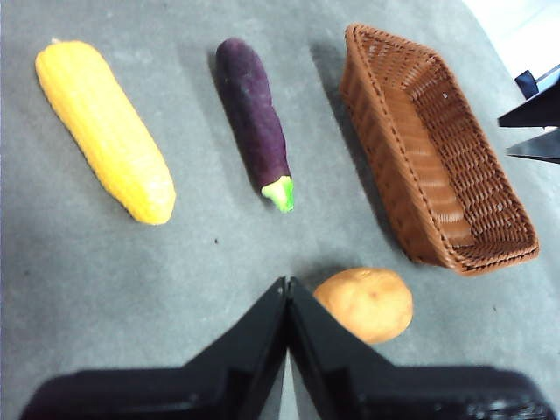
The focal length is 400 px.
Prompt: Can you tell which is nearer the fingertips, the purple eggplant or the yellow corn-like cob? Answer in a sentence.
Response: Given the purple eggplant and the yellow corn-like cob, the closer one to the gripper is the yellow corn-like cob.

